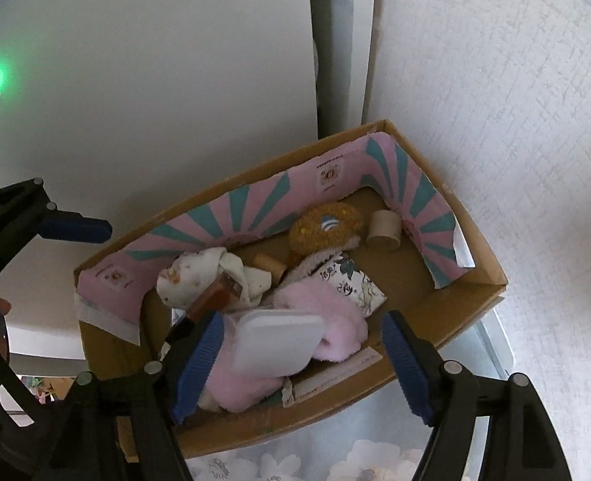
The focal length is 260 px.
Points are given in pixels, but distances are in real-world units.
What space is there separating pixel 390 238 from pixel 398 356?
0.173 meters

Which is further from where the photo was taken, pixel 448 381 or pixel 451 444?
pixel 448 381

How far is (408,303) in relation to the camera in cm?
24.4

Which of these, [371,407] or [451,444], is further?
[371,407]

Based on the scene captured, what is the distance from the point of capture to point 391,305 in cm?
24.6

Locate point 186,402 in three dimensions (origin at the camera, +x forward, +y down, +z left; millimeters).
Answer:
(63, 49, 33)

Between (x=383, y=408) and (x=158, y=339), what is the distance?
0.848 ft

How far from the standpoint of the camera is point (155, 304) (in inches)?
10.60

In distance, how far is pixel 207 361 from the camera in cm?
8.6

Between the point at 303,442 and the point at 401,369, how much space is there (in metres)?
0.206

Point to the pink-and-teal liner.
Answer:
(225,221)

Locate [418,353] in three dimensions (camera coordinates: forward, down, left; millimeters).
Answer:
(78, 39, -43)

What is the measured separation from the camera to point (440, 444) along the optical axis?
0.134 feet

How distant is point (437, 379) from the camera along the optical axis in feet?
0.213

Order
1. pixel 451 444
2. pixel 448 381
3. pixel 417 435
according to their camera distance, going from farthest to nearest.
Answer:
pixel 417 435
pixel 448 381
pixel 451 444

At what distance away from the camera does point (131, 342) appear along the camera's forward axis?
0.228 m

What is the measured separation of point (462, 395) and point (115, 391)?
0.106 meters

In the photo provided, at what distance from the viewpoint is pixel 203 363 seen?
3.25 inches
